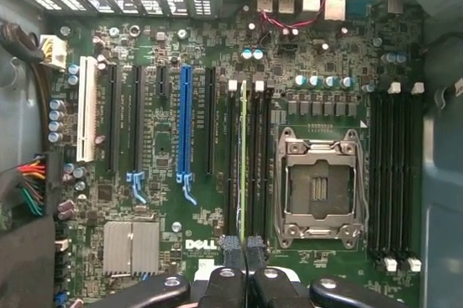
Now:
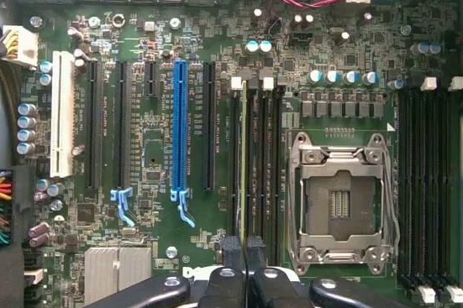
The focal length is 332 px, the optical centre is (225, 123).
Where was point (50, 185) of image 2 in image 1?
[76, 169]
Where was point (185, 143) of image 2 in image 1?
[189, 135]
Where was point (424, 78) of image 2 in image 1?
[391, 83]
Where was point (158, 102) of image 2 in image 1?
[167, 100]
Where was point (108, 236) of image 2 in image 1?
[123, 212]
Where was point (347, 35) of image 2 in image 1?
[326, 46]
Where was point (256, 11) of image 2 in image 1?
[250, 25]
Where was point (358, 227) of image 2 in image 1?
[334, 208]
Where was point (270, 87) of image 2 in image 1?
[261, 89]
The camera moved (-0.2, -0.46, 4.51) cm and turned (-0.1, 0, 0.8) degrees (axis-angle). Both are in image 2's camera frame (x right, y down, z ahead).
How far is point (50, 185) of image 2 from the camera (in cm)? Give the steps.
Match in image 1: (76, 169)
Lens distortion: small
Corrected for the turn = (76, 169) rotated by (0.1, 0, -0.8) degrees = (77, 170)
Shift in x = 77 - 50 = 27 px
Pixels from centre = 77 - 225 = -148 px
Depth = (focal length × move right - pixels from centre × move ahead) / shift = (332 × (-0.2) - (-148) × 4.51) / 27 = (-66.4 - (-667.48)) / 27 = 601.08 / 27 = 22.3 cm
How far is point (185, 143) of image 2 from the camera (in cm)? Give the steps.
Match in image 1: (189, 135)
Lens distortion: small
Corrected for the turn = (189, 135) rotated by (0.1, 0, -0.8) degrees = (189, 135)
Shift in y = 135 - 143 = -8 px, too small to triangulate
Depth by eye ≈ 23.6 cm
